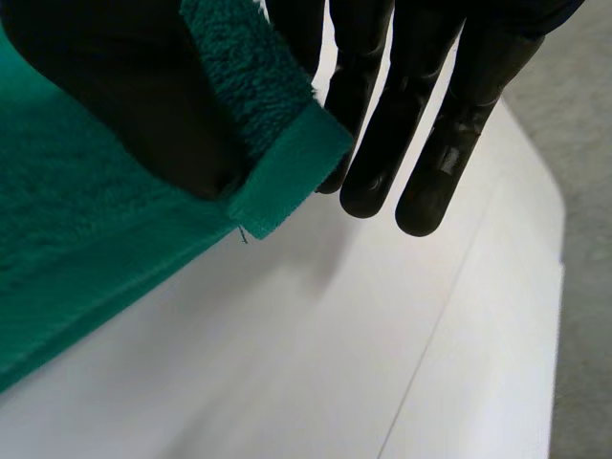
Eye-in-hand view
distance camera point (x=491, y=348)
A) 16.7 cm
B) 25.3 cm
B) 25.3 cm
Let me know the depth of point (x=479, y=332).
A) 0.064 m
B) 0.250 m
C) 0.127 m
B) 0.250 m
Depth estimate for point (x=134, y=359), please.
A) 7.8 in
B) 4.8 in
B) 4.8 in
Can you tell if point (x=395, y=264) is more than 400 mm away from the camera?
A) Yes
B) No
B) No
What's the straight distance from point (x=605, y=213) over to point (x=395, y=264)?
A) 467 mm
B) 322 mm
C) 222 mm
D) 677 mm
A) 467 mm
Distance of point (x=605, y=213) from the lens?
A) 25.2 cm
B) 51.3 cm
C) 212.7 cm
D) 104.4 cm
B) 51.3 cm
